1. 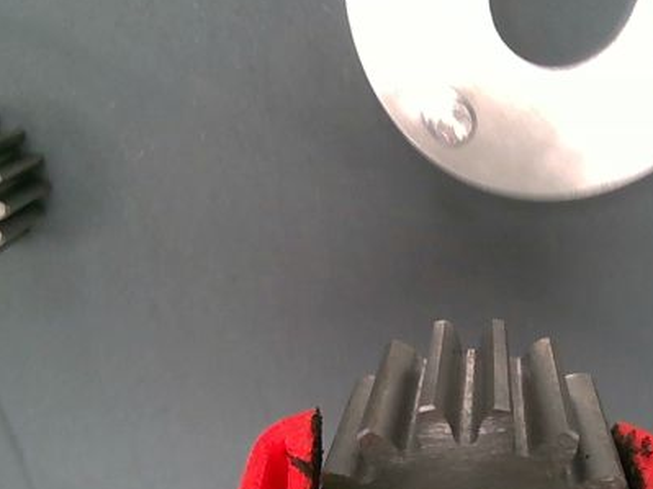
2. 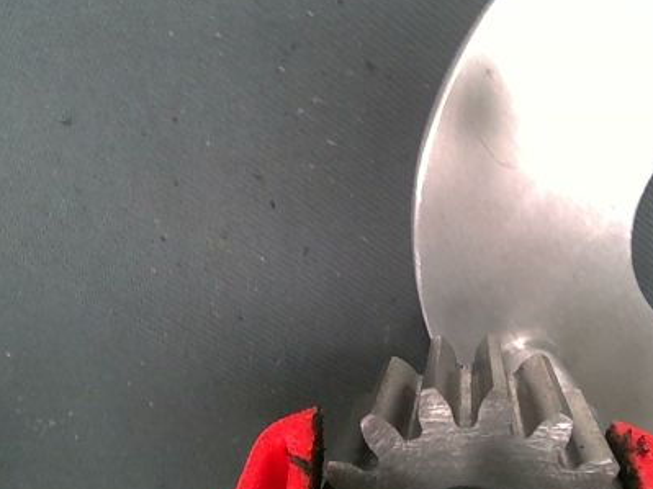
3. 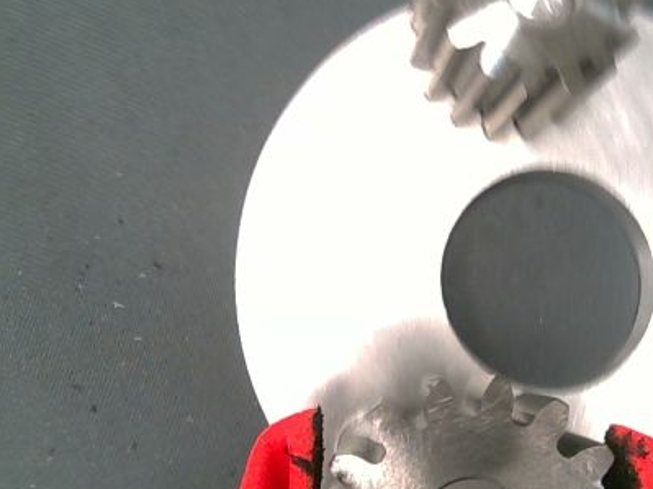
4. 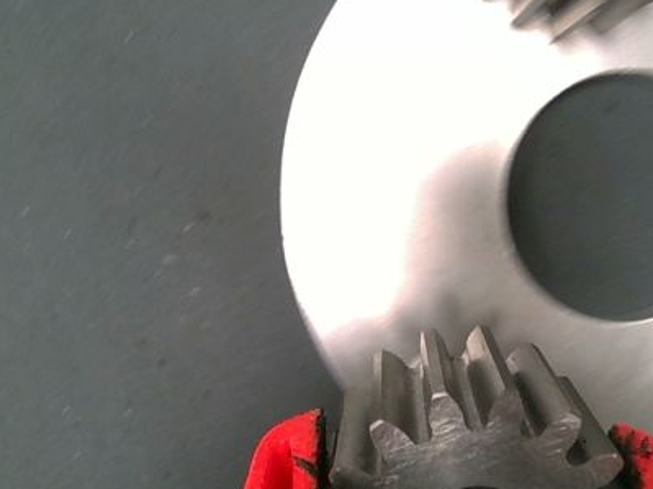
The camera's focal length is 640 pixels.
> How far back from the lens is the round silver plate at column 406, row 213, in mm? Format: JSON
{"answer_mm": 129}
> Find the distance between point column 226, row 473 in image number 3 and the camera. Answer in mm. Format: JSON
{"answer_mm": 139}
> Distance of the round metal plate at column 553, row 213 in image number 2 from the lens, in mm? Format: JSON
{"answer_mm": 123}
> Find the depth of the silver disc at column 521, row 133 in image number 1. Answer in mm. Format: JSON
{"answer_mm": 214}
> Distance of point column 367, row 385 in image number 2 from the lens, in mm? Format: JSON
{"answer_mm": 142}
